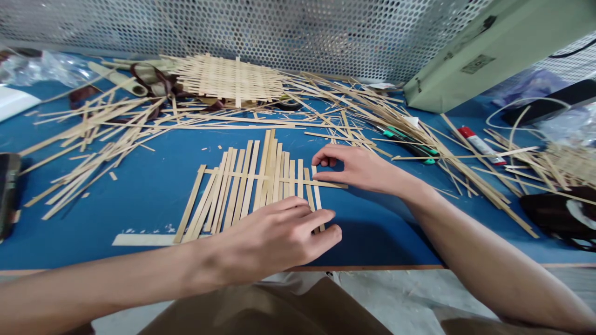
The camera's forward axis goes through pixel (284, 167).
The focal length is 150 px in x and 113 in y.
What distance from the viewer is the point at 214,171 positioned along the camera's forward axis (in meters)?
0.253

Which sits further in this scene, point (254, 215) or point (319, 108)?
point (319, 108)

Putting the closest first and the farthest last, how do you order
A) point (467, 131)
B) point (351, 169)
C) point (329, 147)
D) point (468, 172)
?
point (351, 169) → point (329, 147) → point (468, 172) → point (467, 131)

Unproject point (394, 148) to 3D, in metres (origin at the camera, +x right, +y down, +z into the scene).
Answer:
(0.239, -0.056, 0.320)

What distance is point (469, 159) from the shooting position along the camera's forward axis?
0.333 meters

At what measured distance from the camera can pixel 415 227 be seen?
23.8 cm

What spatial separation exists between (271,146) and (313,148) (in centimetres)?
8.5

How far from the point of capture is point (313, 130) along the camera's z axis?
32.6 centimetres

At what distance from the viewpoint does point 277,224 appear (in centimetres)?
14.1

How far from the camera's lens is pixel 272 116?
1.104ft

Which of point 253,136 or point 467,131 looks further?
point 467,131

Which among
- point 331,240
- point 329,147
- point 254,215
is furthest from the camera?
point 329,147

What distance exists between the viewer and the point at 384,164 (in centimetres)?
19.9

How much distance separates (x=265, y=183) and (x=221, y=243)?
126 mm

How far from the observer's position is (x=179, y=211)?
0.713 ft

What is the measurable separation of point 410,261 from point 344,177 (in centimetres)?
19.1

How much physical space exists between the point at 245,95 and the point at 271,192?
0.270 m

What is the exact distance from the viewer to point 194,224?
210 mm

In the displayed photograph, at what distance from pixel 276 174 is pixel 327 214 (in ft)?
0.401

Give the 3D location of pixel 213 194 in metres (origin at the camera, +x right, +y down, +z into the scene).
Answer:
(-0.112, 0.056, 0.234)

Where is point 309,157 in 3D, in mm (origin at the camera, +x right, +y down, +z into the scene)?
(47, -26, 282)

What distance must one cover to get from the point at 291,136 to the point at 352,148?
0.438 ft

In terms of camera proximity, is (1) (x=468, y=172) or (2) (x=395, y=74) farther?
(2) (x=395, y=74)
